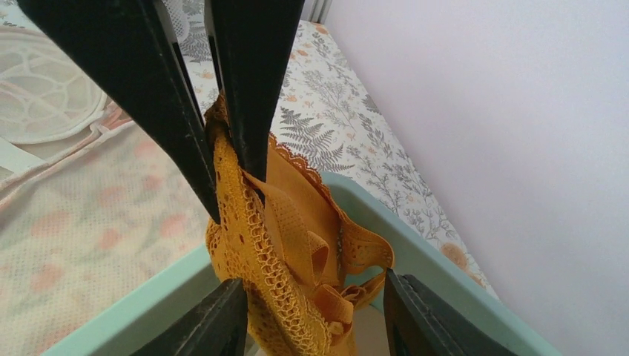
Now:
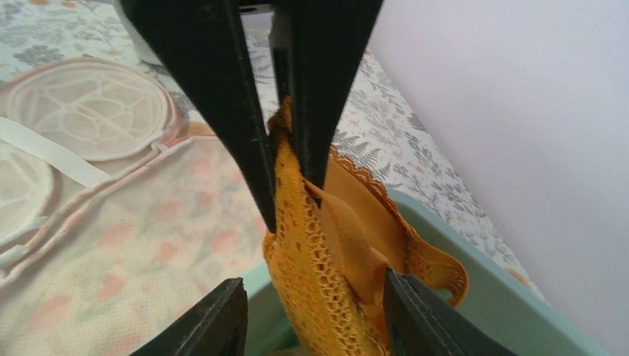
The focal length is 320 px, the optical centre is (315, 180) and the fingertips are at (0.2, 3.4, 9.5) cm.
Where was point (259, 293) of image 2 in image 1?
[197, 274]
